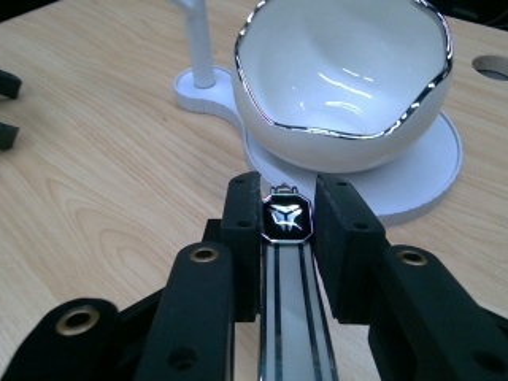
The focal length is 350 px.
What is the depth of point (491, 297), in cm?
20.0
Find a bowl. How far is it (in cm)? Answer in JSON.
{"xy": [343, 78], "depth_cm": 26.9}
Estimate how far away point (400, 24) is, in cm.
22.9
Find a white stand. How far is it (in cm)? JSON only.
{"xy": [404, 186], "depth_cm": 23.7}
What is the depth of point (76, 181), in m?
0.269
